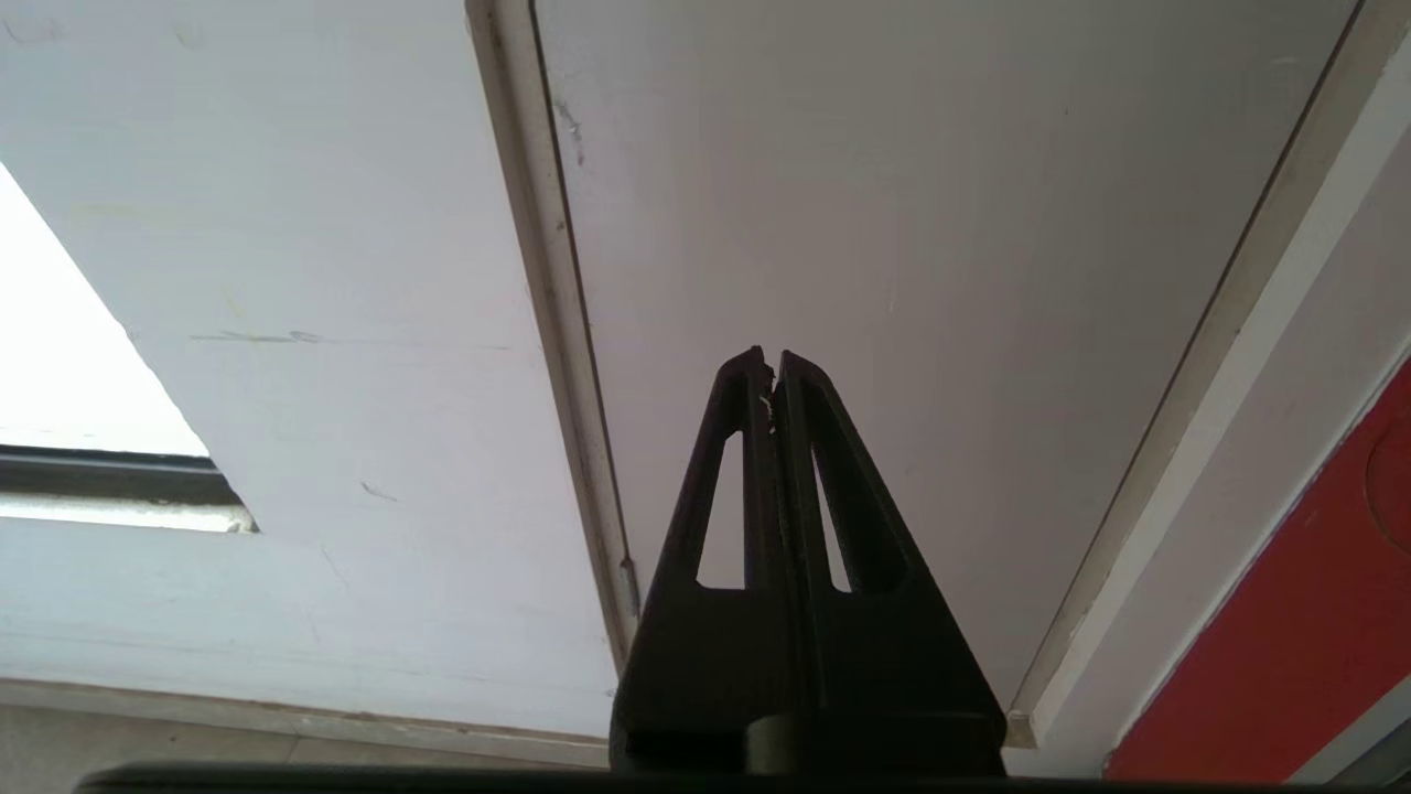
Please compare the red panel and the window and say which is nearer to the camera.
red panel
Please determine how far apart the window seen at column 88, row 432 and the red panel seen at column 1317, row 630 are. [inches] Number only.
52.5
